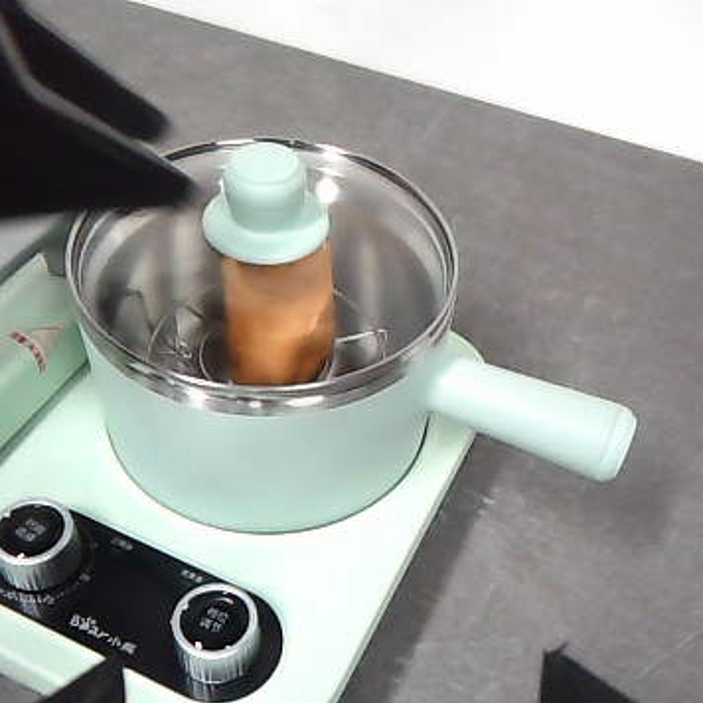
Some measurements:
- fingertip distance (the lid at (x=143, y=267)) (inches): 11.9
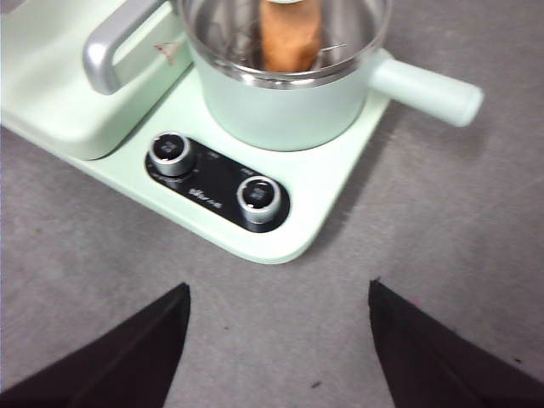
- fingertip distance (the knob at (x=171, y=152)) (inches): 8.7
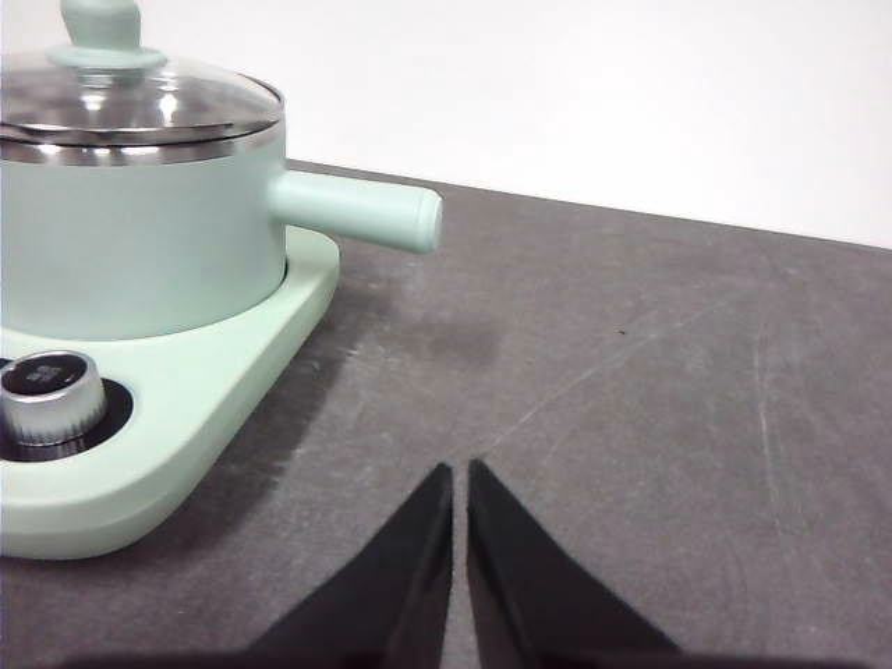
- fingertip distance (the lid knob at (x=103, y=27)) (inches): 10.7
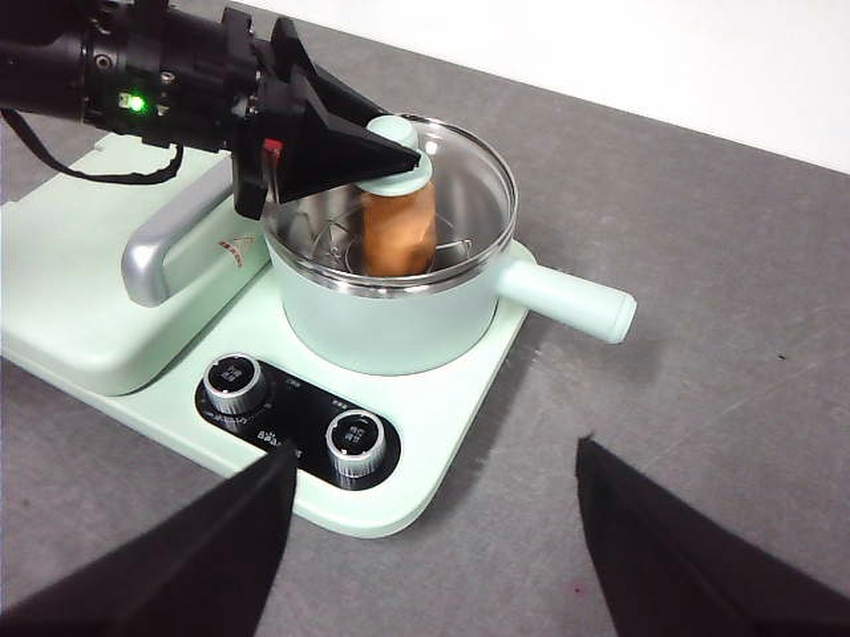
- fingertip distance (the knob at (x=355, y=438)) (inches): 8.7
